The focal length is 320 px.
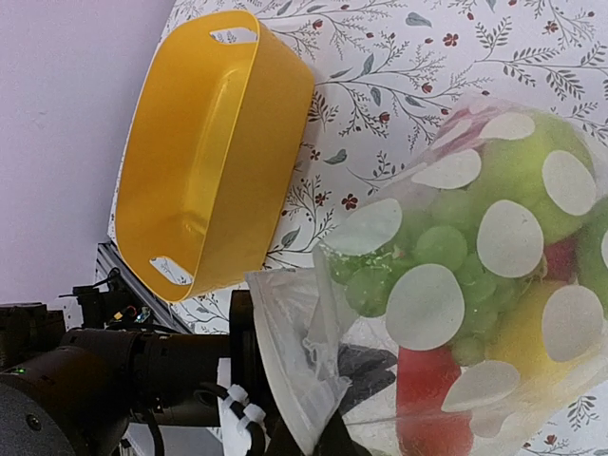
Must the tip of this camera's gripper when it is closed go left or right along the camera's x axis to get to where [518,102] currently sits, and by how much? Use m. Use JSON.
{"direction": "right", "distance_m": 0.189}

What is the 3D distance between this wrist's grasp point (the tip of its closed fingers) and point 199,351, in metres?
0.09

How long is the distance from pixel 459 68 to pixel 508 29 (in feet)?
0.23

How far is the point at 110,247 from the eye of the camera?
69.3 centimetres

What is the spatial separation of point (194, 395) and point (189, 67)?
1.315 ft

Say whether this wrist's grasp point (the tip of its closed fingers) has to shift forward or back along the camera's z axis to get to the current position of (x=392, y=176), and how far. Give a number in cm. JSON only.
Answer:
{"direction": "forward", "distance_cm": 20.8}

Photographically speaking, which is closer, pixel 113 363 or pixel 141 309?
pixel 113 363

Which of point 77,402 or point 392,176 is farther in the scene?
point 392,176

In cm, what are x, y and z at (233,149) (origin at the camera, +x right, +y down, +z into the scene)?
(-6.1, -6.4, 26.3)

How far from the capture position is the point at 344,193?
33.1 centimetres

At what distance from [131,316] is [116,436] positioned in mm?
536

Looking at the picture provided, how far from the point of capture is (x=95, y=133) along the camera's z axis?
60.7 cm

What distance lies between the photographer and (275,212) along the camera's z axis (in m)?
0.35

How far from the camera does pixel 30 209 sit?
53.7 cm

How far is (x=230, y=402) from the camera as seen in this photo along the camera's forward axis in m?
0.14

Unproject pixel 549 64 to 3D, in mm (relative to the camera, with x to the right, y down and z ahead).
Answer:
(223, -148, 212)

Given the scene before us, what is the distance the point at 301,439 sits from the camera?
0.07 meters

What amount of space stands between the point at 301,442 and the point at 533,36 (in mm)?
352

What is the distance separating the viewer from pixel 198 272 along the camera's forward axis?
28.0 centimetres

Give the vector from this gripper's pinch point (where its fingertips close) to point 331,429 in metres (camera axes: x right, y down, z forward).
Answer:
(0.005, -0.002, -0.024)

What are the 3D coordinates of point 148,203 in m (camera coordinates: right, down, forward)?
(-0.221, -0.032, 0.421)

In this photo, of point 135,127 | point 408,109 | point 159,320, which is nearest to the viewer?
point 408,109

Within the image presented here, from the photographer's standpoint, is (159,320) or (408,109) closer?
(408,109)

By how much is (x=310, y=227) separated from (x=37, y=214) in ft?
2.10

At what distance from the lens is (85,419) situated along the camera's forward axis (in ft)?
0.29

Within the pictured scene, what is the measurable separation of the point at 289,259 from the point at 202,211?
0.17m

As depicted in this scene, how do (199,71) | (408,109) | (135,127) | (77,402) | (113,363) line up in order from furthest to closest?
(199,71) > (135,127) > (408,109) > (113,363) > (77,402)
